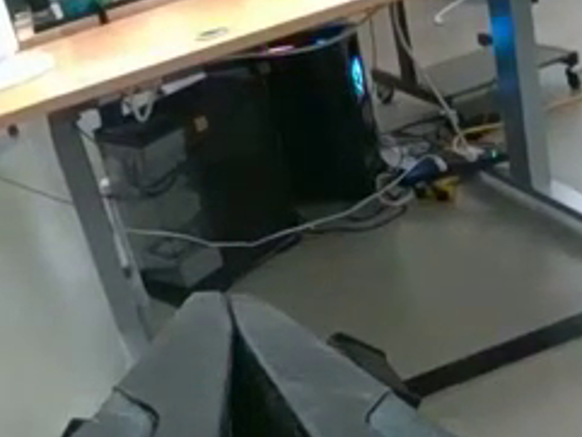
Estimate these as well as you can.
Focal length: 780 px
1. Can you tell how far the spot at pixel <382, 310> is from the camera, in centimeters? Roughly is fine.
199 cm or so.
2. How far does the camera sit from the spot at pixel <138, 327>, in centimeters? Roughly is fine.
That's 201 cm.
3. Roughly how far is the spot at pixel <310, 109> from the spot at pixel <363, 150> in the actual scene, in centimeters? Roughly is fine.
Close to 21 cm.
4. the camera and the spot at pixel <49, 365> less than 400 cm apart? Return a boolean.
True
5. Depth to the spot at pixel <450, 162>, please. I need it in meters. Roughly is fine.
About 2.56 m.
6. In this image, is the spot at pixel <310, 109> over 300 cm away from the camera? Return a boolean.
False
